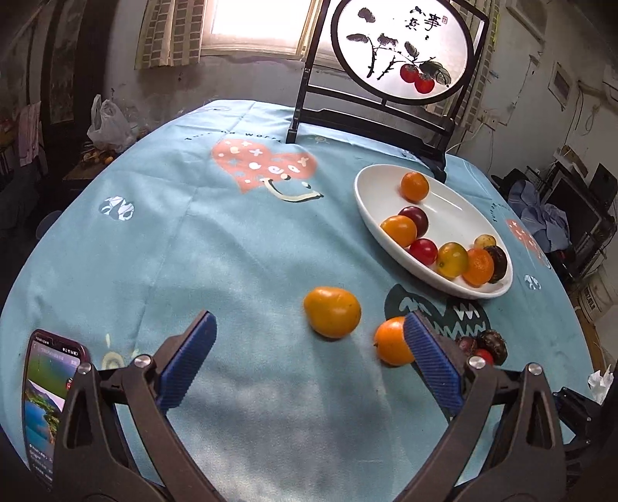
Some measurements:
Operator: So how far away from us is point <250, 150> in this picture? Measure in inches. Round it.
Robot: approximately 13 inches
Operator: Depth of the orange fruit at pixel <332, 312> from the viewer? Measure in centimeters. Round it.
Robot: approximately 15 centimeters
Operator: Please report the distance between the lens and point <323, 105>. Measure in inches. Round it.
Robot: approximately 37 inches
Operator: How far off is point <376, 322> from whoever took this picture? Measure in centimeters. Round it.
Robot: approximately 19 centimeters
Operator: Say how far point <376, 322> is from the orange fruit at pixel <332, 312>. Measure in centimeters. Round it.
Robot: approximately 6 centimeters
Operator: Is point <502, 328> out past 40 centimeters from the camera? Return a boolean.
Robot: false
